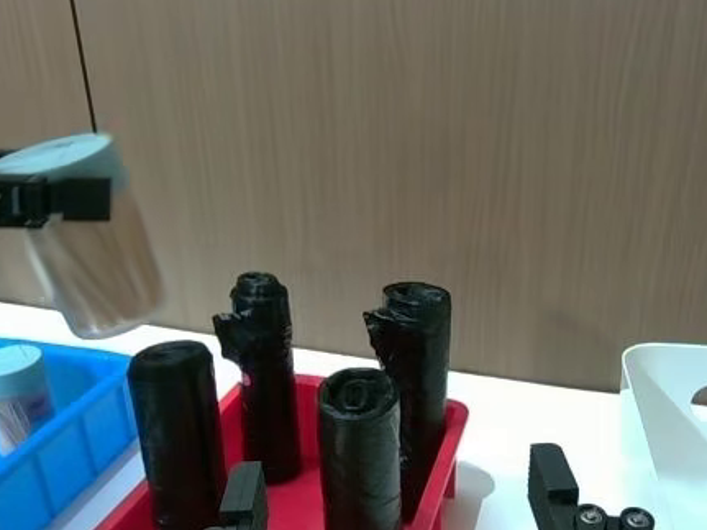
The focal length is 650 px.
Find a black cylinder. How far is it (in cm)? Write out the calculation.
Position in the image: (358, 397)
Endpoints: (322, 493), (399, 493)
Span in pixels = 399 - 322 = 77 px
Real span ≈ 3.9 cm
Distance from the camera = focal length * real span / span in pixels = 650 * 3.9 / 77 = 32.9 cm
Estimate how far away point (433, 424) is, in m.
0.435
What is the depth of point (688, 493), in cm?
47.3
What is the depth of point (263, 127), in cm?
62.7
